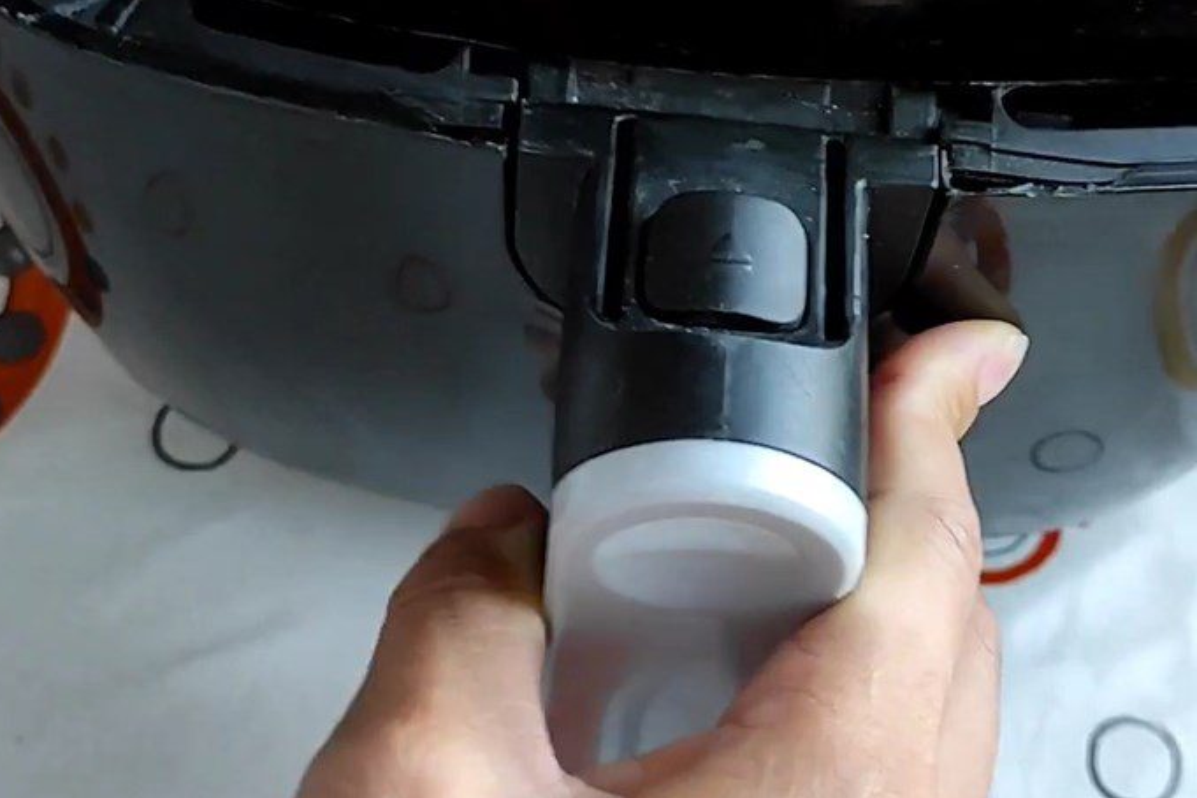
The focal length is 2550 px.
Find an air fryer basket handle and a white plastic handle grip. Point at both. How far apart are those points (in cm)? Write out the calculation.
Air fryer basket handle: pixel (700, 426), depth ≈ 32.4 cm
White plastic handle grip: pixel (682, 584), depth ≈ 34.8 cm
Difference across the image ≈ 2.3 cm
Depth difference = 34.8 - 32.4 = 2.4 cm
Total distance = √(difference across the image² + depth difference²) = √(2.3² + 2.4²) = 3.3 cm
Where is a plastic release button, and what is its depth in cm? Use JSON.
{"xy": [726, 261], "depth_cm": 33.2}
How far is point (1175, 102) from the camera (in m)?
0.354
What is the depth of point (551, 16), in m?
0.351
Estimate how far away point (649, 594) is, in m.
0.352
